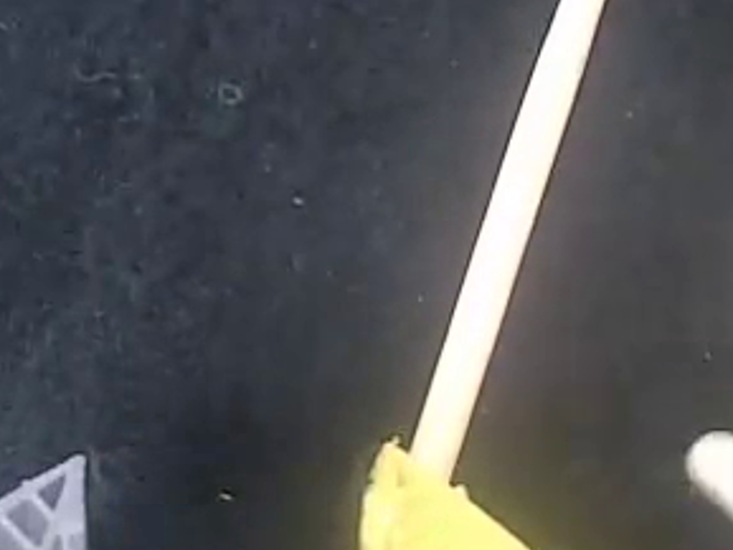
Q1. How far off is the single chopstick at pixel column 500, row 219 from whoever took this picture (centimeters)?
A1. It's about 14.5 cm away.

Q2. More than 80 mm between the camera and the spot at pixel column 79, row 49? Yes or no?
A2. yes

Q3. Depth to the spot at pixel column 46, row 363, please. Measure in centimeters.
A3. About 13.7 cm.

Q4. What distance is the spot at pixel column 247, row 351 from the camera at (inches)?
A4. Around 5.6 in.

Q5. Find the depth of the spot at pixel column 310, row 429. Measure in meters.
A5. The depth is 0.144 m.

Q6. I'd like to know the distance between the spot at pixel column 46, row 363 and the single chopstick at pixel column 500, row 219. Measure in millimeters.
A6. They're about 58 mm apart.

